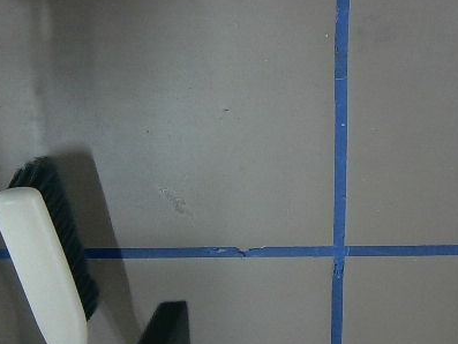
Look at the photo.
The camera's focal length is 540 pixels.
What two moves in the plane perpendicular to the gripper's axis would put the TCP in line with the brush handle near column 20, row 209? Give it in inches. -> 8.9 inches to the left, 1.5 inches down
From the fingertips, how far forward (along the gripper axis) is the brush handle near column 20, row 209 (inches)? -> 9.2 inches
